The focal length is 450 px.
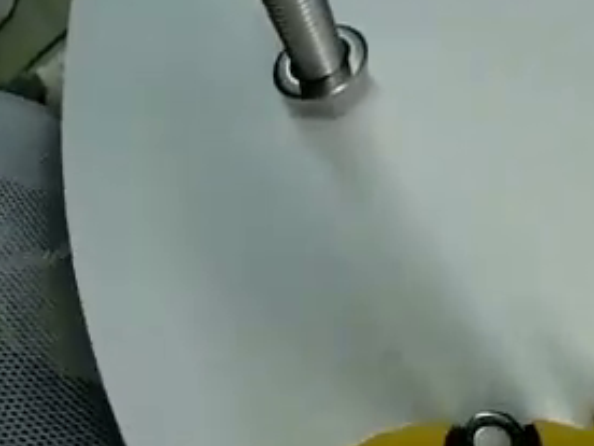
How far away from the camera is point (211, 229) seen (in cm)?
17.1

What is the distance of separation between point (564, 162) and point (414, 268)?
62mm

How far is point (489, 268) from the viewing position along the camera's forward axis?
128mm

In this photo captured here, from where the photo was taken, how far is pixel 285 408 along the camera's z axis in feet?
0.450

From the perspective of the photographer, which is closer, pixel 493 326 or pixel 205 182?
pixel 493 326

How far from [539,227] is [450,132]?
4.6cm

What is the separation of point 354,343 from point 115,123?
16.5 centimetres

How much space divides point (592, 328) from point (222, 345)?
0.120m

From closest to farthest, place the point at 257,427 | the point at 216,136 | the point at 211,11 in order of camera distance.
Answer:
the point at 257,427, the point at 216,136, the point at 211,11

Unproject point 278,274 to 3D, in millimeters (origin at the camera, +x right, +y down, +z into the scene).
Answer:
(-7, 17, 154)

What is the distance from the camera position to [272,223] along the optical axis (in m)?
0.162

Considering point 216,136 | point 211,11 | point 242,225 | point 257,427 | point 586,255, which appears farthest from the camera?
point 211,11

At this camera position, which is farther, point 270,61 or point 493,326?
point 270,61

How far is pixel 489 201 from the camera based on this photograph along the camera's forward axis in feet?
0.445

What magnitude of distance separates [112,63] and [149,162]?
0.092 metres

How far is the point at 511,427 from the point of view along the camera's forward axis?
10.7cm

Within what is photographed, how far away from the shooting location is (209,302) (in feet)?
0.526

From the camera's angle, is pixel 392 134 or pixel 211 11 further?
pixel 211 11

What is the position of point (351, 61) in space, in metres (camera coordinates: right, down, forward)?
(0.017, -0.057, 0.155)

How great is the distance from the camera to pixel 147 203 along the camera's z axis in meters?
0.189

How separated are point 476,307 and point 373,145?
0.221ft

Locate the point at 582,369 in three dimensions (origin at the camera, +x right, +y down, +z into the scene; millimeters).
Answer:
(79, 44, 107)

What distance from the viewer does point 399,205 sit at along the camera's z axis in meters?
0.147
